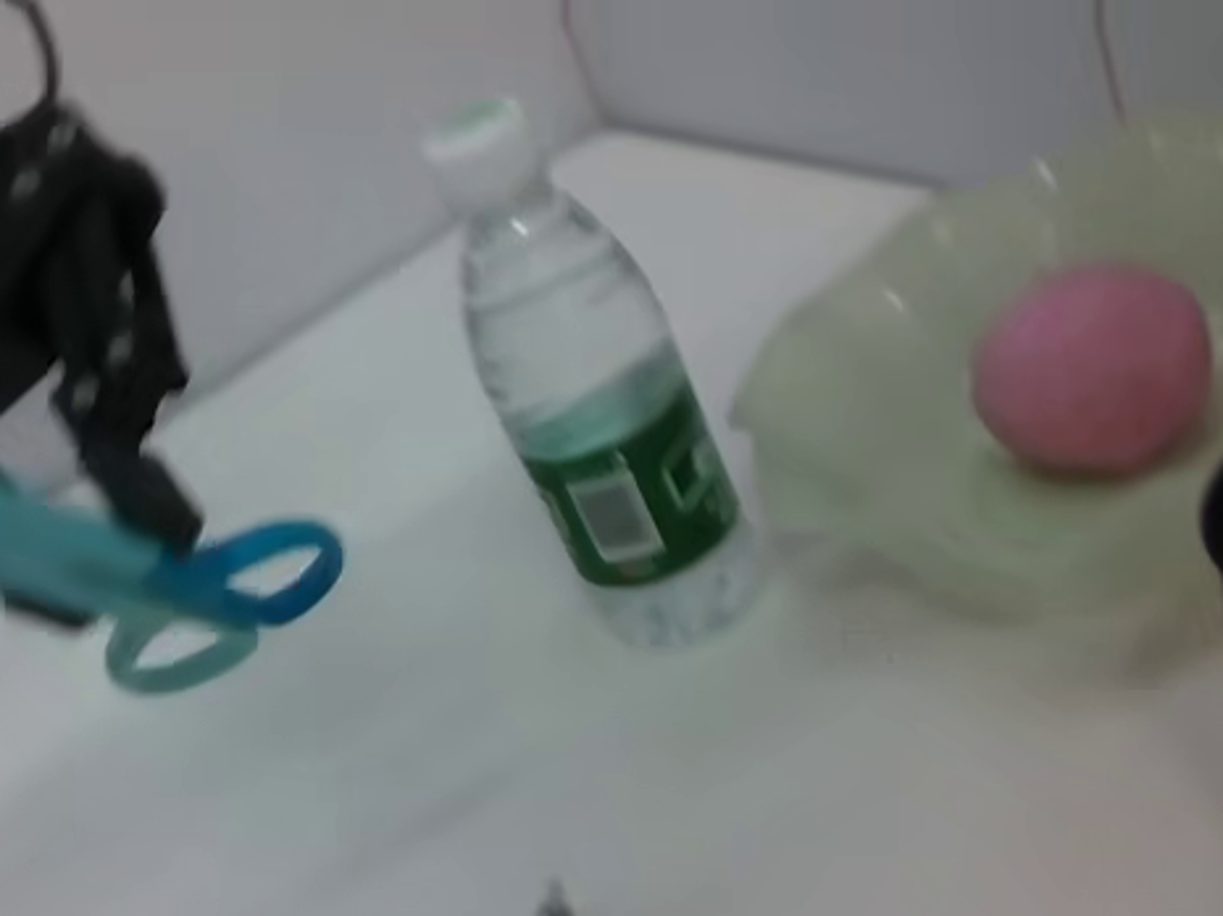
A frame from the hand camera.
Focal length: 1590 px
If a spotlight crossed the photo starting at the left edge, would it light the pink peach after or before lighting the centre? after
If the image were flipped only top to bottom, which side of the green-labelled bottle at pixel (595, 425) would the pink peach be on, left or right? right
